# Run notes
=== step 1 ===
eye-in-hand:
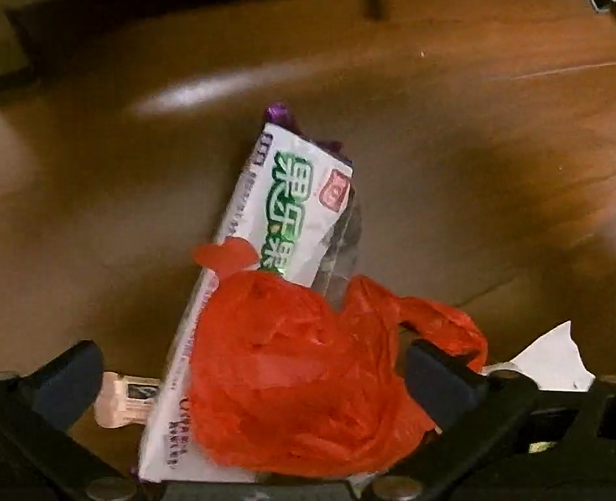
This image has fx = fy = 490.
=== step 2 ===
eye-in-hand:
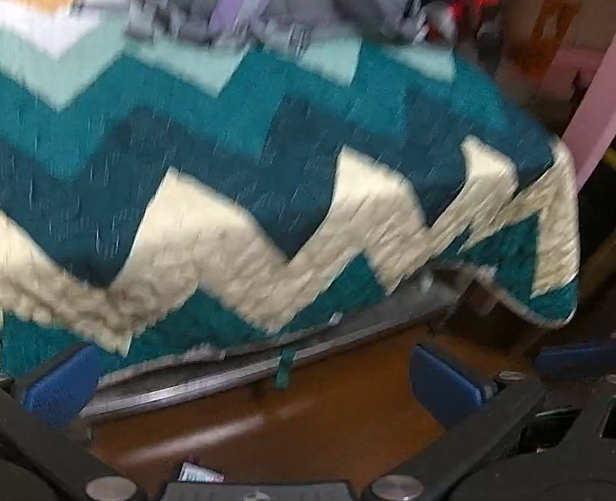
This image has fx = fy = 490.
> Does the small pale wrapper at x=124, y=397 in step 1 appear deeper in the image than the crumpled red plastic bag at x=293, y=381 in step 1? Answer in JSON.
{"result": true}
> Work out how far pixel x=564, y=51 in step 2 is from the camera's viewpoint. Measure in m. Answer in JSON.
{"result_m": 1.148}
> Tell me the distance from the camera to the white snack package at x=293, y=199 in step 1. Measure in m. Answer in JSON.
{"result_m": 0.238}
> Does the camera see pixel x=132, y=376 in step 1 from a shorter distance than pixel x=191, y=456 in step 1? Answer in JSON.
{"result": false}
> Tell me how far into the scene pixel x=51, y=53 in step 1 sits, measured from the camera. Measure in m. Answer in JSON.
{"result_m": 0.245}
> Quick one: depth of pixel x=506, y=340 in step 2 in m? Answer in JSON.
{"result_m": 0.810}
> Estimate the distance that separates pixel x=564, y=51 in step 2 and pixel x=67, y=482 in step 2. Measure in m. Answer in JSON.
{"result_m": 1.452}
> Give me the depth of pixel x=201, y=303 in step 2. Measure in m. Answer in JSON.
{"result_m": 0.376}
